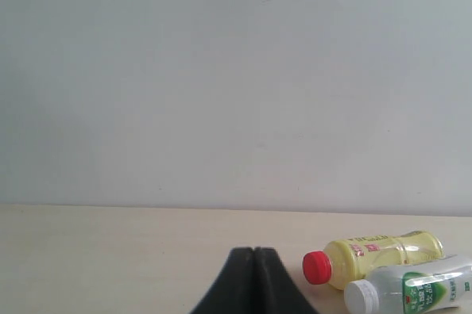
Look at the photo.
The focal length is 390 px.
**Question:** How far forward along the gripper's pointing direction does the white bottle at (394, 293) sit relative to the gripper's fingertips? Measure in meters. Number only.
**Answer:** 0.260

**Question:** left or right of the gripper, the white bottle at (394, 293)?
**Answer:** right

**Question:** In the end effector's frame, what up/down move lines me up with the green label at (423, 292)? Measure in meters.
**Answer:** 0.212 down

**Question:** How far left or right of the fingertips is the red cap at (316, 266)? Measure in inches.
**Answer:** 3.1 right

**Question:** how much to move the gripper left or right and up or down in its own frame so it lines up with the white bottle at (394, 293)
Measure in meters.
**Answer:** 0.155 right; 0.207 down

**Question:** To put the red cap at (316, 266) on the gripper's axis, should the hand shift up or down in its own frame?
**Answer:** down

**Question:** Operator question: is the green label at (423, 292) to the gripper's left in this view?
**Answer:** No

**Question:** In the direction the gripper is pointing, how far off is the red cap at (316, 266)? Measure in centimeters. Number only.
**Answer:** 31.8

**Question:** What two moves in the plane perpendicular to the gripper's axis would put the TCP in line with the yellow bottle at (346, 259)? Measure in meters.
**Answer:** 0.116 right; 0.201 down

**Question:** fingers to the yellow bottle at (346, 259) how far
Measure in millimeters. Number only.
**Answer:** 394

